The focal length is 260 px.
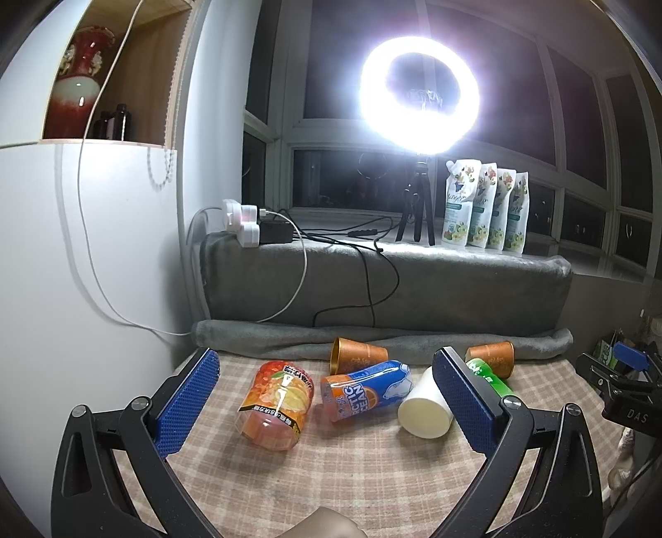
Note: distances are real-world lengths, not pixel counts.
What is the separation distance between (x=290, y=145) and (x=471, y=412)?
47.43 inches

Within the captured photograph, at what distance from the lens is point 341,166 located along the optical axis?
1.123 metres

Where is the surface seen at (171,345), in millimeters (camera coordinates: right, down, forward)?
(-313, 143, 435)

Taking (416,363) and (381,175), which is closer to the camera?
(416,363)

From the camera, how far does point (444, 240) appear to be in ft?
1.972

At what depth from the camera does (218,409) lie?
30.9 cm

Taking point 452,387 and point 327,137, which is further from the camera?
point 327,137

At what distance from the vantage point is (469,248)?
536 millimetres

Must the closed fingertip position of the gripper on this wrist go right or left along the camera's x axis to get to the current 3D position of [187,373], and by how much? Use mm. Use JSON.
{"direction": "left", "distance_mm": 52}

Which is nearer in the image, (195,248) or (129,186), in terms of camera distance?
(129,186)

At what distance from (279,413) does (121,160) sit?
412 millimetres

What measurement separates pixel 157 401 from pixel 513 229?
0.760 m

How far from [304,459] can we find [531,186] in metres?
1.564

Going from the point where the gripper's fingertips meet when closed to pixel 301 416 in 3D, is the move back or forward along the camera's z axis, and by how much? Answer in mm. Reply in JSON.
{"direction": "forward", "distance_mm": 131}

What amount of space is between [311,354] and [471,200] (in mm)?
507

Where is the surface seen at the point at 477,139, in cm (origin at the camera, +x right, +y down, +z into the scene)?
(75.0, -67.6, 97.2)

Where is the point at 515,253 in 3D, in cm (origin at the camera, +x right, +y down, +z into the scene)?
(49.3, -5.7, 53.0)

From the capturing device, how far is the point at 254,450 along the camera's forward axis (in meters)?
0.249

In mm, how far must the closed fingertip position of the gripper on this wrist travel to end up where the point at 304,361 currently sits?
329

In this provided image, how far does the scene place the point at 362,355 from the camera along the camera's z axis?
0.375 m

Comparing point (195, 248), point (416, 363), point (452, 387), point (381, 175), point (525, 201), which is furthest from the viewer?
point (381, 175)

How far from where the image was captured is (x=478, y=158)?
3.240ft

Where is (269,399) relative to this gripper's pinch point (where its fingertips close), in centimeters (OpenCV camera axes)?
(-6.2, 10.1, 11.9)

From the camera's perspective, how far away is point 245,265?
45.3cm

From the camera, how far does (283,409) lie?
245 millimetres

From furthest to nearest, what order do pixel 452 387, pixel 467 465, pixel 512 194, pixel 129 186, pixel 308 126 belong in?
1. pixel 308 126
2. pixel 512 194
3. pixel 129 186
4. pixel 467 465
5. pixel 452 387

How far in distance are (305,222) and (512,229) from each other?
83.5cm
